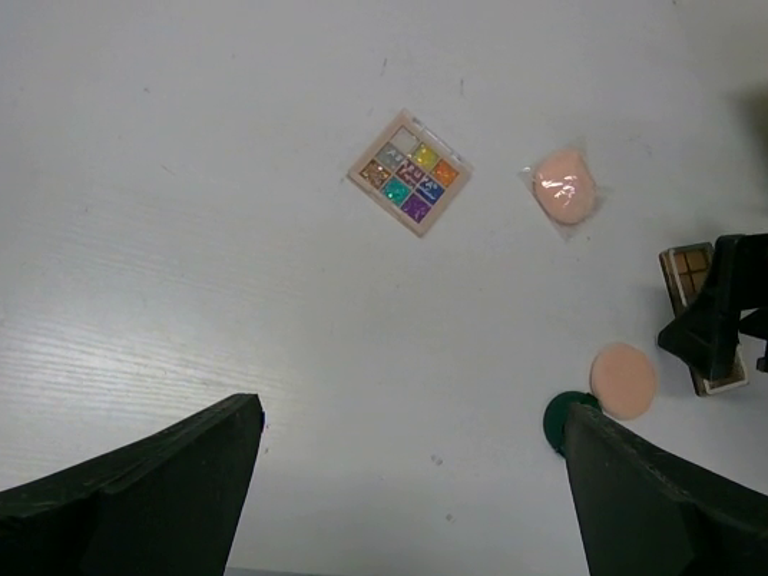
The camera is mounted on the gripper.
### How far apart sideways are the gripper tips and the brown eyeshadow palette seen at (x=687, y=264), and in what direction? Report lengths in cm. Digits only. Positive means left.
-22.5

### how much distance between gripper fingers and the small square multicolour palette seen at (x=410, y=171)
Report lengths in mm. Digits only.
312

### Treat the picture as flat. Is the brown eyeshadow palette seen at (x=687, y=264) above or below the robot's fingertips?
above

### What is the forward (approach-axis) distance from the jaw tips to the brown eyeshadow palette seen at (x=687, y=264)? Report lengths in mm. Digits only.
284

